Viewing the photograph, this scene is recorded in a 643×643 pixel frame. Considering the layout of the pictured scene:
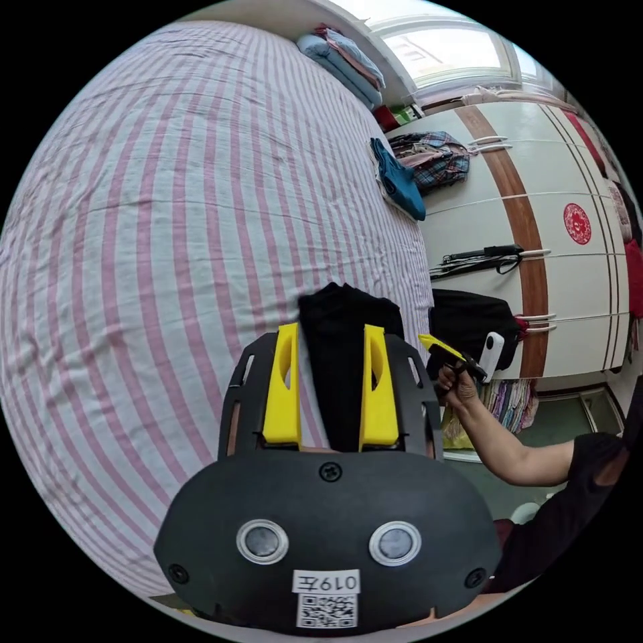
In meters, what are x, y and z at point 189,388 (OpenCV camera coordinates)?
(-0.134, 0.063, 0.154)

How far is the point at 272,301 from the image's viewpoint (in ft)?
0.764

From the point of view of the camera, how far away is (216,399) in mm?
173

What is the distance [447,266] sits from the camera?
130.2 centimetres

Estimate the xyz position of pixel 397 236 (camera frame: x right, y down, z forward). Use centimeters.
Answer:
(25.8, -31.1, 59.0)

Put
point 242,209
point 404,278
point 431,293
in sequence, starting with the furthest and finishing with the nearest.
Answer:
1. point 431,293
2. point 404,278
3. point 242,209

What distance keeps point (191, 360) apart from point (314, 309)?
0.558 ft

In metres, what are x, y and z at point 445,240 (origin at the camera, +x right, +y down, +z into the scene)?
(1.006, -0.703, 1.283)

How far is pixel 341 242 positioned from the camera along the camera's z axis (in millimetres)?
357

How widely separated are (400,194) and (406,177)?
296mm

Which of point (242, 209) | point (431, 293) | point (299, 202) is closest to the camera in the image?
point (242, 209)

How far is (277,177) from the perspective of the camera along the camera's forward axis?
24.4cm

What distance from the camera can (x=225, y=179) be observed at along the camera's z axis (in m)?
0.180

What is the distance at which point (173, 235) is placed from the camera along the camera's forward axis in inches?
5.61

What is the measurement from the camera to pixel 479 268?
1148 millimetres

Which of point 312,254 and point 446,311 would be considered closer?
point 312,254

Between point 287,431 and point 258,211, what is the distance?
260mm

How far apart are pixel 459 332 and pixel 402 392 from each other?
1.561 meters

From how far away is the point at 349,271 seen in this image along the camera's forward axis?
37.0cm

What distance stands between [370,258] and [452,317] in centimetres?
121.5

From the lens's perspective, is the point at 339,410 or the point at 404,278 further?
the point at 404,278
